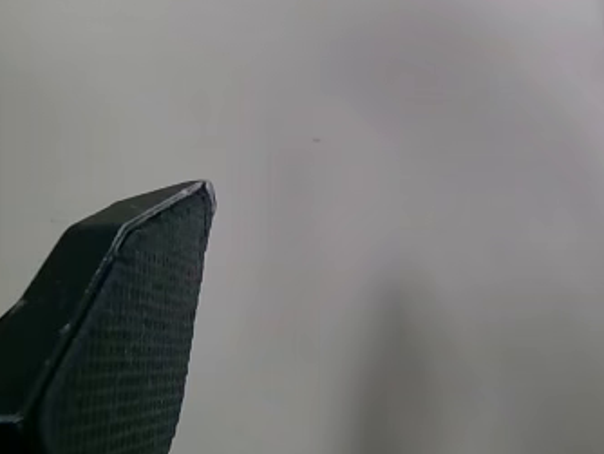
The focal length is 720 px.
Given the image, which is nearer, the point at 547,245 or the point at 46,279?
the point at 46,279

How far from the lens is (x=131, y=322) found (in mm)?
76

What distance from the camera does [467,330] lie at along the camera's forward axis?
0.549 feet

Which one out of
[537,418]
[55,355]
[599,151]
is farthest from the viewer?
[599,151]

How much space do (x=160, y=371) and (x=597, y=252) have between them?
134 millimetres

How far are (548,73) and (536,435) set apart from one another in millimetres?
133

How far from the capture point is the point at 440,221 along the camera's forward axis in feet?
0.623

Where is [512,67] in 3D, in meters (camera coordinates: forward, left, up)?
(0.236, -0.072, 0.055)

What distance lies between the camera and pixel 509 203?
194 mm

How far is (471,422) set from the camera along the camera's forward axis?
15.3 cm

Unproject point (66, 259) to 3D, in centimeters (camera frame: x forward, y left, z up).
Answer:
(7.4, 2.3, -0.3)

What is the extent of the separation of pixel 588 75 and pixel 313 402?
15.1cm

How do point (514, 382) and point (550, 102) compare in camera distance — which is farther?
point (550, 102)

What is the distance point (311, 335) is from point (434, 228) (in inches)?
1.78

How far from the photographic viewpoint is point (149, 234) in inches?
3.20

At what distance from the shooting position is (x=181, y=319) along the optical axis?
0.301 feet

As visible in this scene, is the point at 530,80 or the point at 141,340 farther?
the point at 530,80

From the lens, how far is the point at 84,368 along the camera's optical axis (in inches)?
2.63

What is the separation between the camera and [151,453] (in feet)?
0.267

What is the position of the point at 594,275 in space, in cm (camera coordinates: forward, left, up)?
(17.5, -7.4, -1.3)

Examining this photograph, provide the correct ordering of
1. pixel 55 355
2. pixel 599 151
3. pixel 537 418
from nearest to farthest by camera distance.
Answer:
pixel 55 355, pixel 537 418, pixel 599 151

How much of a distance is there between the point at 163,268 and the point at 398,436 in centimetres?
8.5

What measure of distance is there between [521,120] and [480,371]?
3.64 inches
